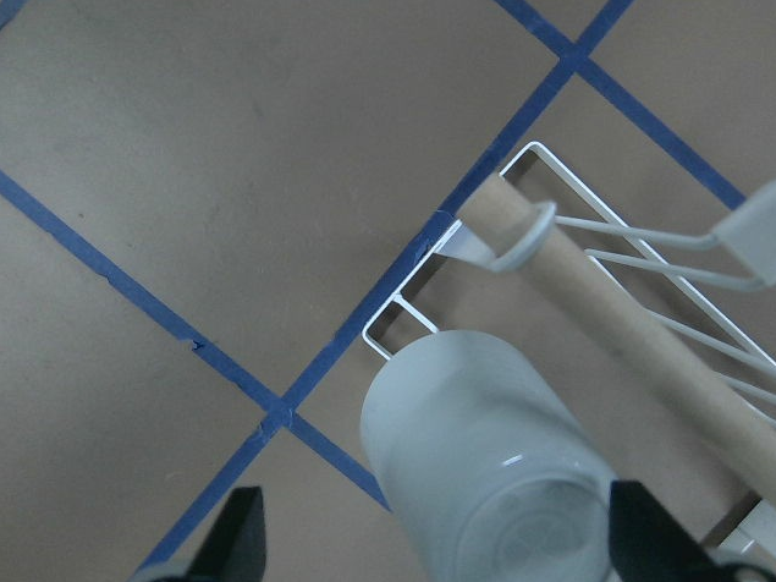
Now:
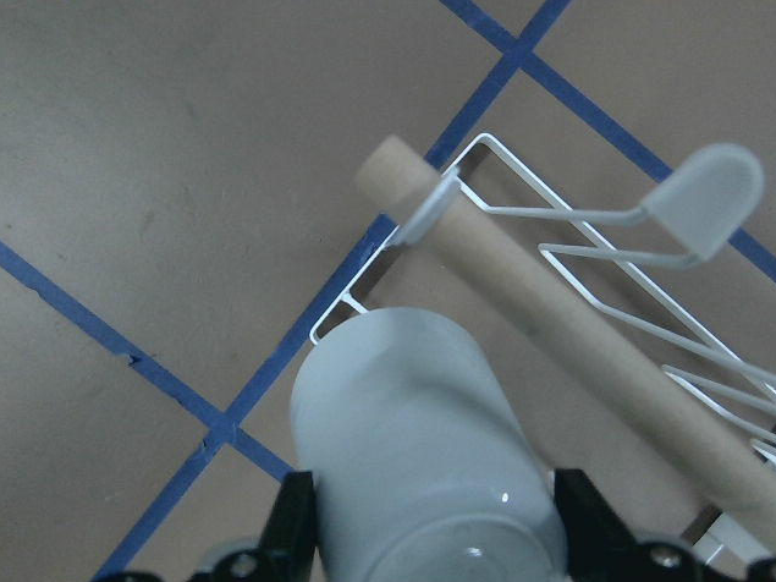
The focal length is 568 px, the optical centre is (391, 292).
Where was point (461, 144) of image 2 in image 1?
[513, 149]
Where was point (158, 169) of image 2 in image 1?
[224, 164]
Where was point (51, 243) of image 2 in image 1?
[121, 233]
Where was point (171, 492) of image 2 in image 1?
[229, 471]
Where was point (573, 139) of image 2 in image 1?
[625, 144]
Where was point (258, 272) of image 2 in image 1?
[317, 265]
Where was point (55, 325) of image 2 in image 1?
[123, 311]
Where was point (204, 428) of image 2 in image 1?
[262, 412]
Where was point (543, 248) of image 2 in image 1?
[589, 254]
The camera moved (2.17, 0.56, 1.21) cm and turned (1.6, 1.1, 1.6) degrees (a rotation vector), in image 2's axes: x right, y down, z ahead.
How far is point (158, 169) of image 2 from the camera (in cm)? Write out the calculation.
In image 1: (224, 164)
Lens distortion: small
Without the rotation = (224, 164) rotated by (-1.6, -1.1, -1.6) degrees = (210, 185)
Shift in x = 210 - 158 = 52 px
Pixels from centre = 210 - 391 = -181 px
Depth = (focal length * move right - pixels from centre * move ahead) / shift = (568 * 2.17 - (-181) * 1.21) / 52 = (1232.56 - (-219.01)) / 52 = 1451.57 / 52 = 27.9 cm
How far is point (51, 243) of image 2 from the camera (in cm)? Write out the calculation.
In image 1: (121, 233)
Lens distortion: small
Without the rotation = (121, 233) rotated by (-1.6, -1.1, -1.6) degrees = (107, 256)
Shift in x = 107 - 51 = 56 px
Pixels from centre = 107 - 391 = -284 px
Depth = (focal length * move right - pixels from centre * move ahead) / shift = (568 * 2.17 - (-284) * 1.21) / 56 = (1232.56 - (-343.64)) / 56 = 1576.2 / 56 = 28.1 cm
